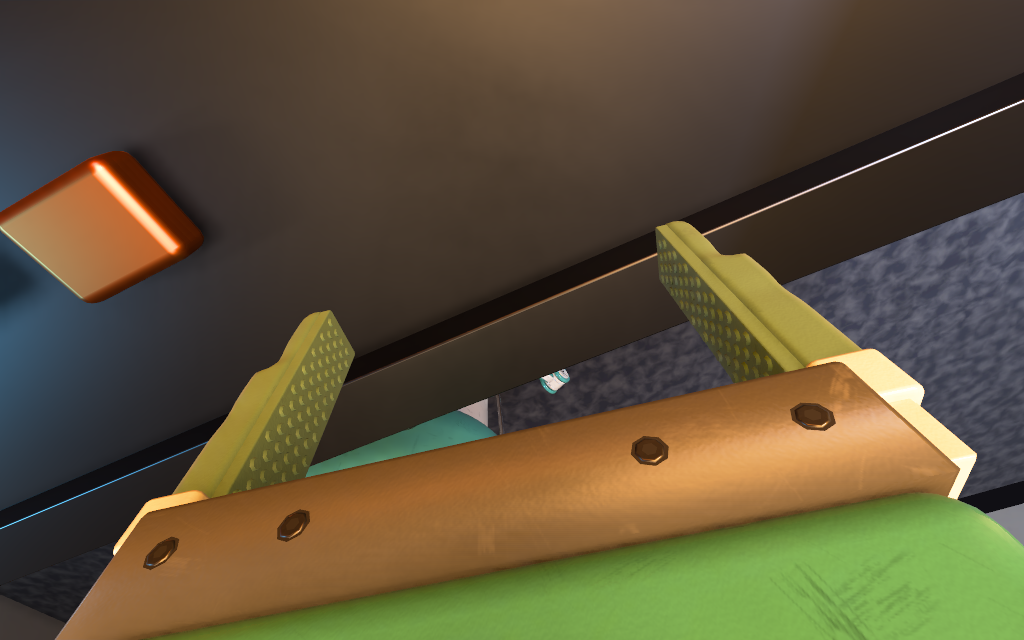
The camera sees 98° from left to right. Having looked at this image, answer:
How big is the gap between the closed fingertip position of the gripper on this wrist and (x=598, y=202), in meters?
0.159

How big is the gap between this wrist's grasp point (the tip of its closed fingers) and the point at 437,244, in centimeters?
15.3

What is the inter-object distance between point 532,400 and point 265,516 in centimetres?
149.1

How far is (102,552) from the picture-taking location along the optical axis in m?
1.863

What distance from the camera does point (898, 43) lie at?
24.5cm

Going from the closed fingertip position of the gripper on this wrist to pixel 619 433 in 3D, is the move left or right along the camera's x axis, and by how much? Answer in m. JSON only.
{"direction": "right", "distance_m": 0.021}

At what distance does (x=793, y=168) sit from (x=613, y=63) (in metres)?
0.134

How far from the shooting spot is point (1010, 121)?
24.1 centimetres

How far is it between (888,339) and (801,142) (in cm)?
161.7

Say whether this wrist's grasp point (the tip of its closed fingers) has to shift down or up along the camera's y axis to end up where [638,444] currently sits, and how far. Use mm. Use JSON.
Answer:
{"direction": "down", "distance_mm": 25}

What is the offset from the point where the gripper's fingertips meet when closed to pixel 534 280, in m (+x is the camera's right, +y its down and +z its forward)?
(0.021, -0.019, 0.159)

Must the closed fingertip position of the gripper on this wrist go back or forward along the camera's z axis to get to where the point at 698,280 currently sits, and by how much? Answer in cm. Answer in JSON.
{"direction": "back", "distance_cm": 3.9}

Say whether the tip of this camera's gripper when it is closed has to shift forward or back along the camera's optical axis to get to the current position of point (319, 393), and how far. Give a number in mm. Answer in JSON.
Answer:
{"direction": "back", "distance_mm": 21}

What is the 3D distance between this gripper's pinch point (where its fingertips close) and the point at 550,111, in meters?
0.152

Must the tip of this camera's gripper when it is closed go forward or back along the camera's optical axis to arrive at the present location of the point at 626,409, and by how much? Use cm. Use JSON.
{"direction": "back", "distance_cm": 8.7}

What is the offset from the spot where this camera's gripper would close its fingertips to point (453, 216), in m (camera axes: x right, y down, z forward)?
(-0.032, -0.057, 0.131)

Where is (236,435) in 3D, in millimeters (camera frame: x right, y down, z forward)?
(-64, 27, 104)

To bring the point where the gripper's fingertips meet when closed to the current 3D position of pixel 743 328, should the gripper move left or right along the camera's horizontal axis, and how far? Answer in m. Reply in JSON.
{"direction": "right", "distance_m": 0.055}

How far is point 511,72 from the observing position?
0.794 feet

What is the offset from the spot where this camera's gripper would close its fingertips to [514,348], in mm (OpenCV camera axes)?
(7, 28, 153)
